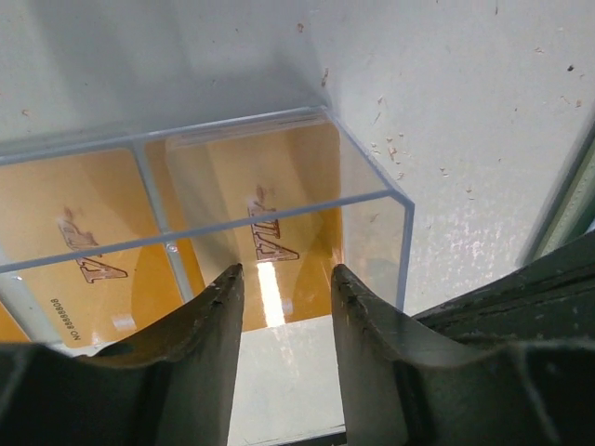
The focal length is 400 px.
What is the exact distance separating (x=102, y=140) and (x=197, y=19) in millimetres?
49

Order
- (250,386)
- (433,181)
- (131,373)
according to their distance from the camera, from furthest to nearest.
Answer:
(250,386)
(433,181)
(131,373)

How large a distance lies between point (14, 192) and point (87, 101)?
0.042 metres

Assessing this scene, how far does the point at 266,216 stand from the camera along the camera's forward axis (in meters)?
0.140

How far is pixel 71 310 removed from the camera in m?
0.160

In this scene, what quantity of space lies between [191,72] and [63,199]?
2.46 inches

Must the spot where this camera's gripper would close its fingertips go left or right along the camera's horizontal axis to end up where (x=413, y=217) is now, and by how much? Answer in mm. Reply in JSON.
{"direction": "right", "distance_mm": 53}

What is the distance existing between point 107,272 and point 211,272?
4.0 centimetres

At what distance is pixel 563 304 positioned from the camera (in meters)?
0.070

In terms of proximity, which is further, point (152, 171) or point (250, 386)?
point (250, 386)

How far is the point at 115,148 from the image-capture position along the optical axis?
130 mm

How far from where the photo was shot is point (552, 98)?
0.494 ft

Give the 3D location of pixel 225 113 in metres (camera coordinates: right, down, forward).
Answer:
(-0.024, -0.036, 0.132)

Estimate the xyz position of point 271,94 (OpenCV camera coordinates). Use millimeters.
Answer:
(-8, -42, 131)

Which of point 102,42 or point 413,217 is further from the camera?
point 413,217

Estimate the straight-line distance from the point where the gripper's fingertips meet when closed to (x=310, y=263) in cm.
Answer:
1.5

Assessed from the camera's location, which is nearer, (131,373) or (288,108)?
(131,373)

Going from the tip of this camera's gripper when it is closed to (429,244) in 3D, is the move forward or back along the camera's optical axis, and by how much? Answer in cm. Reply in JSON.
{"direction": "forward", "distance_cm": 3.2}

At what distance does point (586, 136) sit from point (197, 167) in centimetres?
15.5

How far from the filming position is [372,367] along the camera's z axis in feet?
0.238

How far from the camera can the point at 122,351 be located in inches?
2.76

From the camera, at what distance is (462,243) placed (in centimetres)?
18.5

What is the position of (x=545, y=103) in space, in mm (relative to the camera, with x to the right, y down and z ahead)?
(93, -45, 151)

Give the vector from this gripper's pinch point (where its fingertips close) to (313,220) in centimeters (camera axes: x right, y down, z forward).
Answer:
(1.0, -2.0, 0.0)

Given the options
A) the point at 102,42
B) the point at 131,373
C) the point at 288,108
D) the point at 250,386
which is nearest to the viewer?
the point at 131,373

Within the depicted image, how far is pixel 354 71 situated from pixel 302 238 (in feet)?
0.203

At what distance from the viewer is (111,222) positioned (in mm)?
143
